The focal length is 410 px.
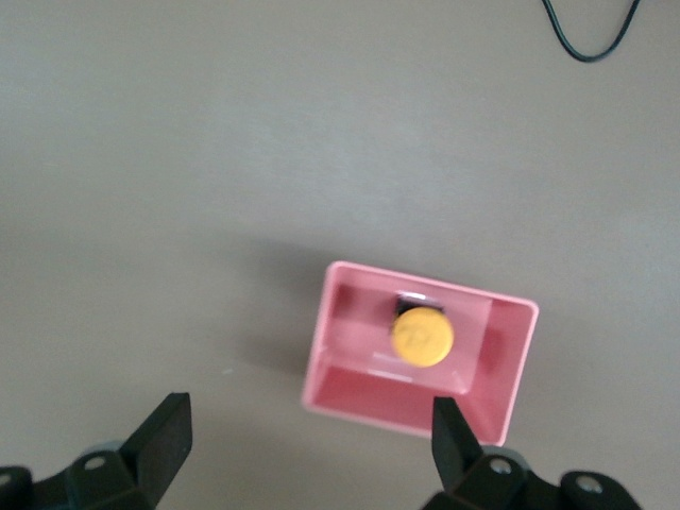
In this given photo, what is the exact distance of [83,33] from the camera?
1.123 ft

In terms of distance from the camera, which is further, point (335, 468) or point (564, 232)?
point (335, 468)

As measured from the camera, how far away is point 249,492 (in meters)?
0.38

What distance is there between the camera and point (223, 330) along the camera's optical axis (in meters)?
0.36

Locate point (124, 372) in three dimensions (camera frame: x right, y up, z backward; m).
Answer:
(-0.199, -0.106, -0.372)

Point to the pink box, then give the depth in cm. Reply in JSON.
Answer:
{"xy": [510, 367], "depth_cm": 29.9}

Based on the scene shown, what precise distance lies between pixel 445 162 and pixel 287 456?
0.29 meters

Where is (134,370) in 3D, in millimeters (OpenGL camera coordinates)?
(-189, -103, -371)

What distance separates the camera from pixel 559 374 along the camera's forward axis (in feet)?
1.15

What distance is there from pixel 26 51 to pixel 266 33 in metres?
0.21

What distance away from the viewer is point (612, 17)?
0.32 metres

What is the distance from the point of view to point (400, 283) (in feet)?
1.14

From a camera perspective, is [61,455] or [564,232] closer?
[564,232]

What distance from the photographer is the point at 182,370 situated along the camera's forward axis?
369mm

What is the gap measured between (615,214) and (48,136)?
0.48 metres

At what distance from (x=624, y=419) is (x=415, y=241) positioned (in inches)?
9.34

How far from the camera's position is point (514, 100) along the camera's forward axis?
329 mm

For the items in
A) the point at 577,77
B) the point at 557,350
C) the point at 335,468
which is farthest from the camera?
the point at 335,468
